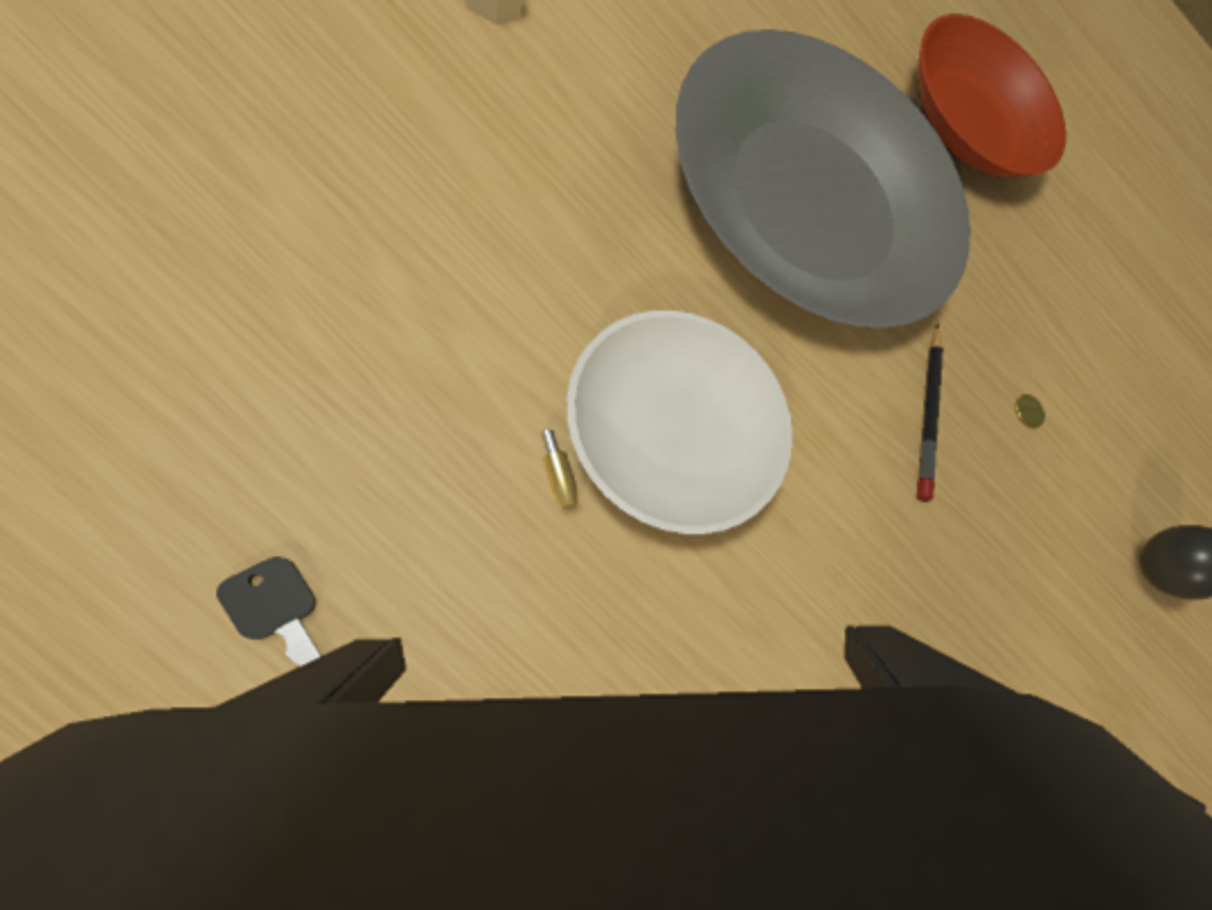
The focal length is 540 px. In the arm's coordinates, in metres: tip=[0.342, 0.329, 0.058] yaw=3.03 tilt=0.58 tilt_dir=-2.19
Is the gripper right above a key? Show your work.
Key: pixel (271, 604)
Going straight down, the gripper lands at: (563, 647)
Offset right in the picture ≈ -0.095 m
Offset up in the picture ≈ 0.016 m
Picture right, in the arm's axes = (cos(yaw), sin(yaw)) = (cos(3.03), sin(3.03)) = (-0.994, 0.111)
Picture up, in the arm's axes = (-sin(yaw), cos(yaw)) = (-0.111, -0.994)
Move = offset right · picture right + offset up · picture up = -0.095 · (-0.994, 0.111) + 0.016 · (-0.111, -0.994) = (0.093, -0.026) m
New position = tip + move = (0.342, 0.329) + (0.093, -0.026) = (0.435, 0.303) m
Length of the move = √(0.093² + (-0.026)²) = 0.097 m
Lined up (within 0.02 m)? 0.097 ≥ 0.02, so no
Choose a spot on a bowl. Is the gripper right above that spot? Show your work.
Bowl: pixel (679, 422)
Going straight down, the gripper lands at: (563, 647)
Offset right in the picture ≈ 0.048 m
Offset up in the picture ≈ 0.096 m
Picture right, in the arm's axes = (cos(yaw), sin(yaw)) = (cos(3.03), sin(3.03)) = (-0.994, 0.111)
Picture up, in the arm's axes = (-sin(yaw), cos(yaw)) = (-0.111, -0.994)
Move = offset right · picture right + offset up · picture up = 0.048 · (-0.994, 0.111) + 0.096 · (-0.111, -0.994) = (-0.058, -0.090) m
New position = tip + move = (0.342, 0.329) + (-0.058, -0.090) = (0.284, 0.239) m
Length of the move = √((-0.058)² + (-0.090)²) = 0.107 m
Lined up (within 0.02 m)? 0.107 ≥ 0.02, so no
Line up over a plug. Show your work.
Plug: pixel (559, 471)
Going straight down, the gripper lands at: (563, 647)
Offset right in the picture ≈ -0.004 m
Offset up in the picture ≈ 0.067 m
Picture right, in the arm's axes = (cos(yaw), sin(yaw)) = (cos(3.03), sin(3.03)) = (-0.994, 0.111)
Picture up, in the arm's axes = (-sin(yaw), cos(yaw)) = (-0.111, -0.994)
Move = offset right · picture right + offset up · picture up = -0.004 · (-0.994, 0.111) + 0.067 · (-0.111, -0.994) = (-0.003, -0.067) m
New position = tip + move = (0.342, 0.329) + (-0.003, -0.067) = (0.339, 0.262) m
Length of the move = √((-0.003)² + (-0.067)²) = 0.067 m
Lined up to begin with (within 0.02 m)? 0.067 ≥ 0.02, so no
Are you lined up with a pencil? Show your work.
Pencil: pixel (931, 420)
Going straight down, the gripper lands at: (563, 647)
Offset right in the picture ≈ 0.187 m
Offset up in the picture ≈ 0.111 m
Picture right, in the arm's axes = (cos(yaw), sin(yaw)) = (cos(3.03), sin(3.03)) = (-0.994, 0.111)
Picture up, in the arm's axes = (-sin(yaw), cos(yaw)) = (-0.111, -0.994)
Move = offset right · picture right + offset up · picture up = 0.187 · (-0.994, 0.111) + 0.111 · (-0.111, -0.994) = (-0.198, -0.090) m
New position = tip + move = (0.342, 0.329) + (-0.198, -0.090) = (0.144, 0.239) m
Length of the move = √((-0.198)² + (-0.090)²) = 0.217 m
Lined up (within 0.02 m)? 0.217 ≥ 0.02, so no
